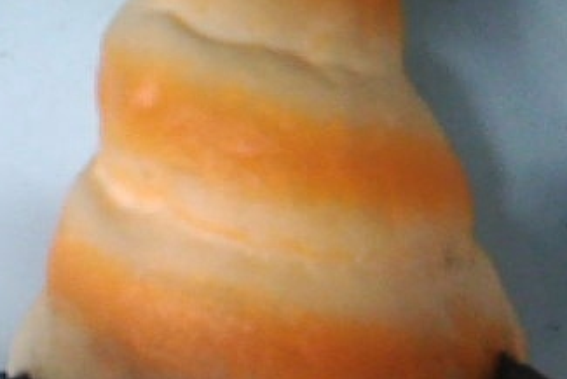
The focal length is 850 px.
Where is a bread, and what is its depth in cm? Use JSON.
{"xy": [271, 323], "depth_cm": 9.6}
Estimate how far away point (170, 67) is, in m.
0.101
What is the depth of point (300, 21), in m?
0.104
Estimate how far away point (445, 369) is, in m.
0.103
